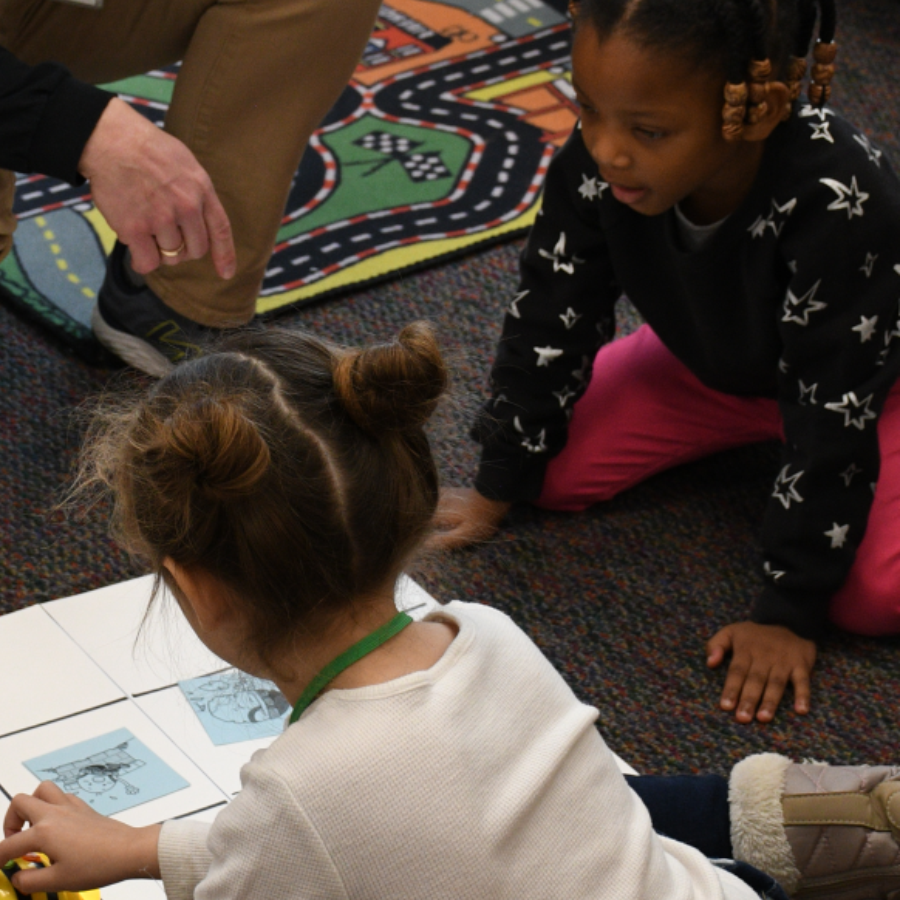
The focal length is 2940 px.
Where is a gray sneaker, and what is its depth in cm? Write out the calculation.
Position in the image: (146, 322)
Edge pixels: (102, 283), (186, 359)
Apparent size = sqrt((186 - 102)^2 + (359 - 283)^2) = 113 px
True size: about 9.9 cm
Depth = focal length * true size / apparent size = 2940 * 9.9 / 113 = 257.6 cm
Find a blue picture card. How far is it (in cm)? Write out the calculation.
Position in the image: (109, 772)
Edge pixels: (25, 763), (189, 781)
Apparent size = sqrt((189 - 25)^2 + (781 - 763)^2) = 165 px
True size: about 12.0 cm
Depth = focal length * true size / apparent size = 2940 * 12.0 / 165 = 213.8 cm
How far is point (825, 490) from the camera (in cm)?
225.6
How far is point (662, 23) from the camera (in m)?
2.135
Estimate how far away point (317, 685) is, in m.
1.752
